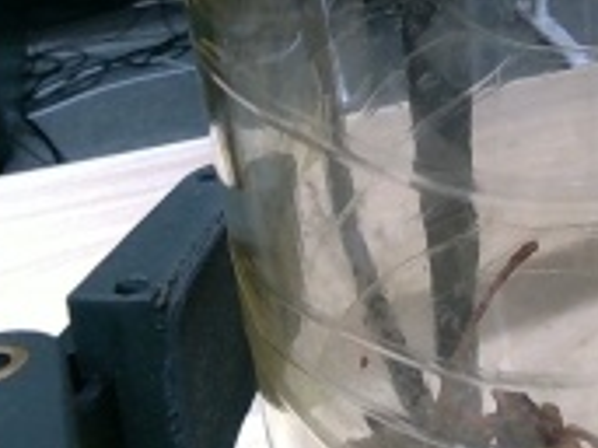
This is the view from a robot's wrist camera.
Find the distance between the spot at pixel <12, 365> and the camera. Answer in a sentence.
The spot at pixel <12, 365> has a depth from the camera of 7.6 cm.
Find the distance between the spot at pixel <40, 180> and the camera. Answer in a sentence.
The spot at pixel <40, 180> has a depth from the camera of 48.8 cm.
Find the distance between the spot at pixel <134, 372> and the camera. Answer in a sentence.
The spot at pixel <134, 372> has a depth from the camera of 8.0 cm.
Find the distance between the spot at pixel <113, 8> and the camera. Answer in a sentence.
The spot at pixel <113, 8> has a depth from the camera of 209.5 cm.
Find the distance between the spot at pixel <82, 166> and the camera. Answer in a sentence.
The spot at pixel <82, 166> has a depth from the camera of 49.5 cm.
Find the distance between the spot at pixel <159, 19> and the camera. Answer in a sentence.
The spot at pixel <159, 19> has a depth from the camera of 211.6 cm.
